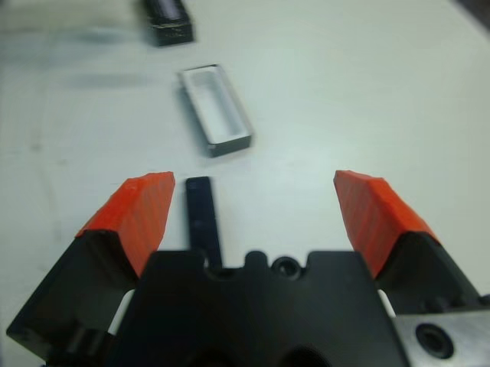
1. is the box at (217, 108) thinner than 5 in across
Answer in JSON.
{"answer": true}
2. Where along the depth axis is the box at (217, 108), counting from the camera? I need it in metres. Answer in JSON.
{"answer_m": 0.260}
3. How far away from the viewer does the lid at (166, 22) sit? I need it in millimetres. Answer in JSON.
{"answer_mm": 268}
